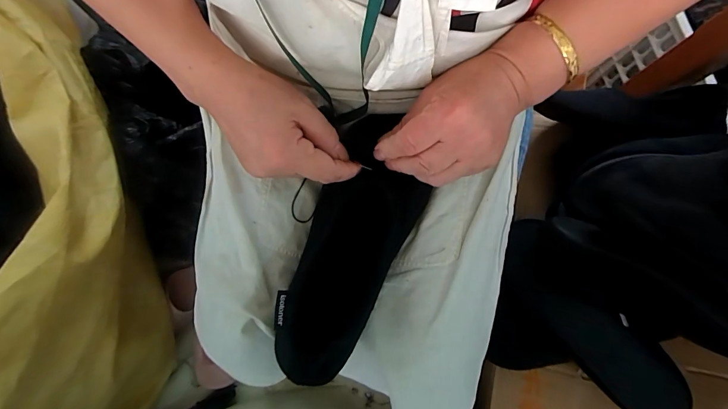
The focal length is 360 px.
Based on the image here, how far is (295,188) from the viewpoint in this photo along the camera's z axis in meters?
0.359

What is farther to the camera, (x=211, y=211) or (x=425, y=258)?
(x=211, y=211)

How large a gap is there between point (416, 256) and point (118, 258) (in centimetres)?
44.5

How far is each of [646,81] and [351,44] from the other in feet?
1.578

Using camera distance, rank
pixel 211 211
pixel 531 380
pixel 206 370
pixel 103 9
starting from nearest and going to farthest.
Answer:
1. pixel 103 9
2. pixel 211 211
3. pixel 531 380
4. pixel 206 370

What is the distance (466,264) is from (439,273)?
0.086 feet

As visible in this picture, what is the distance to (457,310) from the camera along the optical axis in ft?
1.056

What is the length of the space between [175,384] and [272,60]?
0.691 m

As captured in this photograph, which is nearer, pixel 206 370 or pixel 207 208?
pixel 207 208

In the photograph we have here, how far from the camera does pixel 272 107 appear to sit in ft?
0.877

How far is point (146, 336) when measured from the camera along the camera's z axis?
625mm

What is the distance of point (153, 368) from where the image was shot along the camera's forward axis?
64.1cm

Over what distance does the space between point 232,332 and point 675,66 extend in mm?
624

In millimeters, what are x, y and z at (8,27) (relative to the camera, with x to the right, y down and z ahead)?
(-487, -242, 496)

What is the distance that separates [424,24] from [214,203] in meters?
0.269

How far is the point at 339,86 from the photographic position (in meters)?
0.306

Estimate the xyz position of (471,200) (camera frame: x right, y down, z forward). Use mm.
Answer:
(103, -4, 347)

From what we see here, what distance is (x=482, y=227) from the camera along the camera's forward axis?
342 millimetres

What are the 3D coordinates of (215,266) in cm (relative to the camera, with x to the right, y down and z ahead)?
(-14.3, 5.9, 34.7)

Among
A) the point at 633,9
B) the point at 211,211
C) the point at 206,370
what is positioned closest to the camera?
the point at 633,9

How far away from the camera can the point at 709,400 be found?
44.6cm

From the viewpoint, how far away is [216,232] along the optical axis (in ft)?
1.174

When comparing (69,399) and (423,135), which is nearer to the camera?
(423,135)
